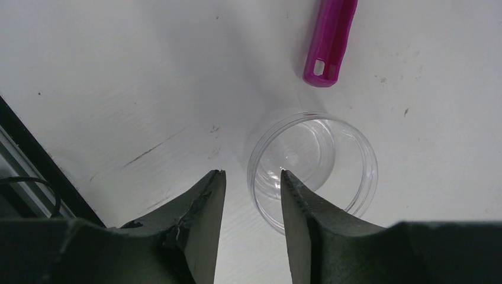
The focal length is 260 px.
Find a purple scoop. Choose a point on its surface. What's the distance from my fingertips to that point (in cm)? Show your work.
Where the fingertips would meet: at (251, 177), depth ~ 14.9 cm
Purple scoop: at (323, 41), depth ~ 17.2 cm
Forward = object depth - fingertip depth = 17.2 - 14.9 = 2.3 cm
Right of the fingertips ~ 4.8 cm
Down from the fingertips ~ -8.8 cm
Distance = sqrt(forward**2 + right**2 + down**2) = sqrt(2.3**2 + 4.8**2 + (-8.8)**2) = 10.3 cm
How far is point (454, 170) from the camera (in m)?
0.23
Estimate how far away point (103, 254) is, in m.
0.04
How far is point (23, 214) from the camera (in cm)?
19.8
